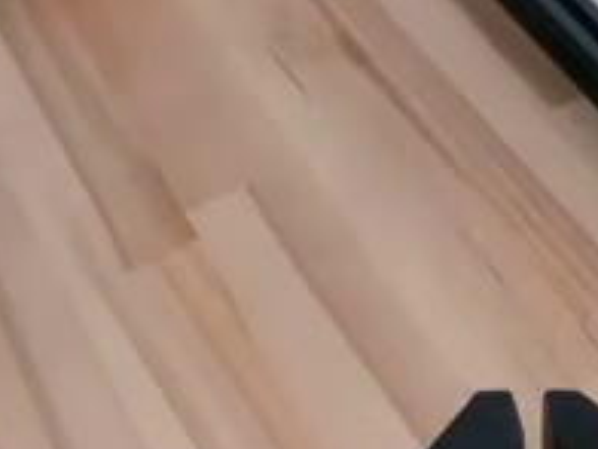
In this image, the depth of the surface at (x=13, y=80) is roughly 15.5in.
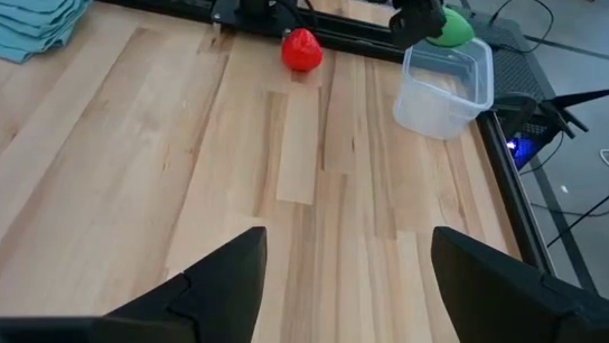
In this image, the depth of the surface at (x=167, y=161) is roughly 16.0in.
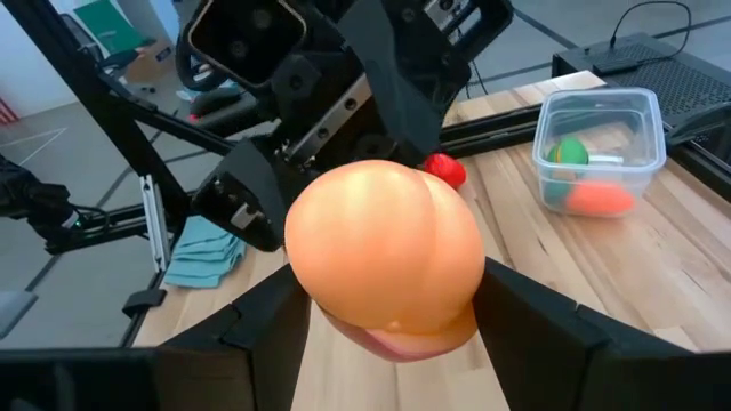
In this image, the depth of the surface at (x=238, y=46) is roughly 6.9in.
